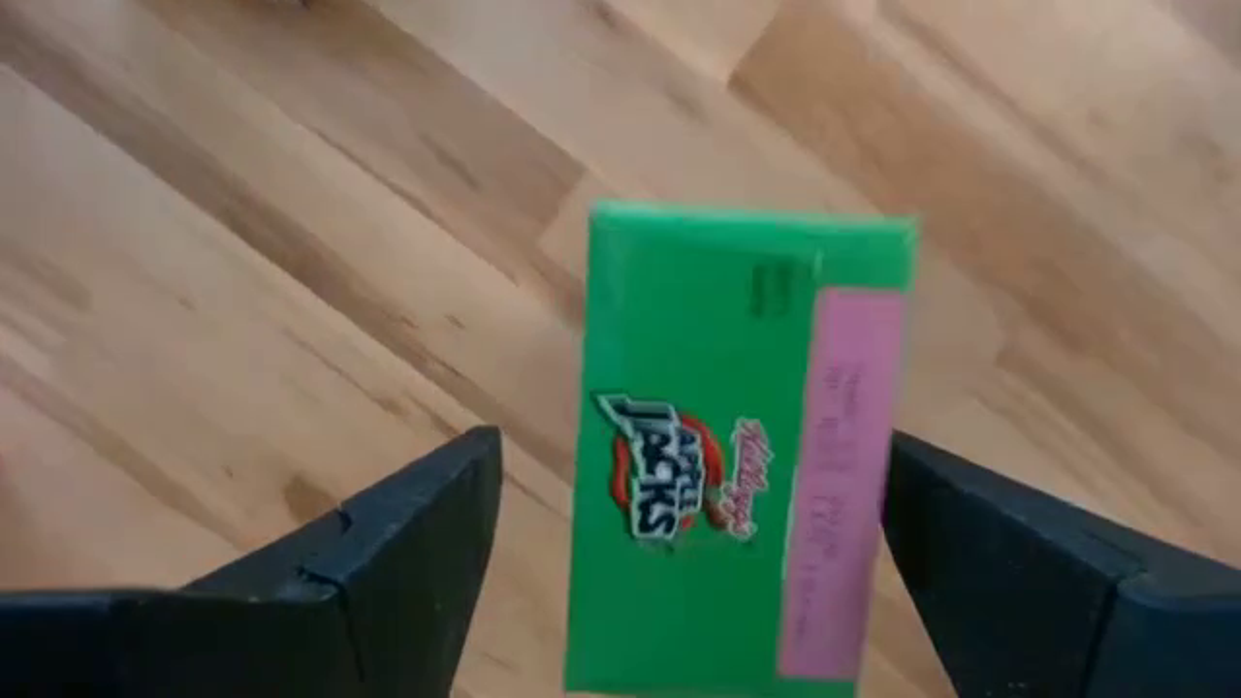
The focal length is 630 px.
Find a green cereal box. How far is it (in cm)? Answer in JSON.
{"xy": [747, 301], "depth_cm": 7.9}
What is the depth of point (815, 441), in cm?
8.2
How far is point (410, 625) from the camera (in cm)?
7.2
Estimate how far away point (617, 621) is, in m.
0.09
